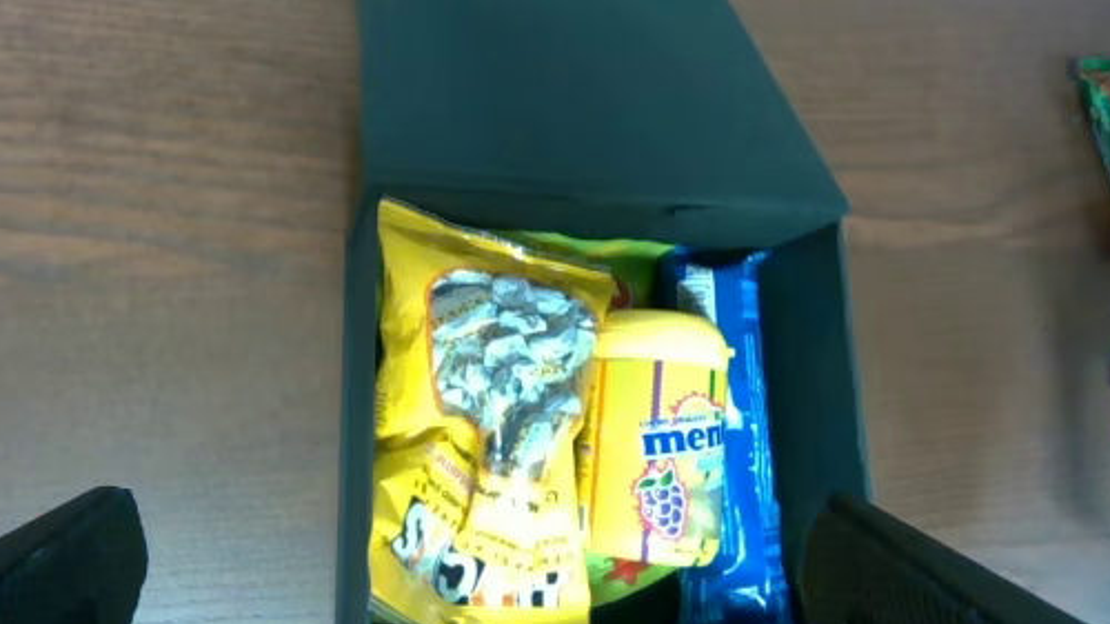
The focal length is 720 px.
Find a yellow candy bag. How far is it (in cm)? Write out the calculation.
Pixel: (493, 309)
Opposite edges: (375, 431), (573, 437)
Apparent size = √((573 − 375)² + (437 − 431)²) = 198 px
Real size ≈ 7.2 cm
Depth = focal length × real size ÷ apparent size = 720 × 7.2 ÷ 198 = 26.2 cm
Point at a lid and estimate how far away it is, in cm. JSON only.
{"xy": [567, 81], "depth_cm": 30.7}
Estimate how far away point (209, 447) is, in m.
0.298
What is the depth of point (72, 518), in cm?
8.1
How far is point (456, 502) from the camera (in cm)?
25.7
